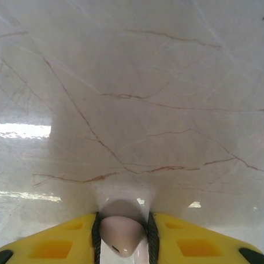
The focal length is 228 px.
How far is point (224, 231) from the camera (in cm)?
9.4
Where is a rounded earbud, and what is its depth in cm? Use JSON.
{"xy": [118, 230], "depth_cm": 8.5}
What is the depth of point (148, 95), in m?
0.06
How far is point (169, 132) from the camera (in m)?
0.07
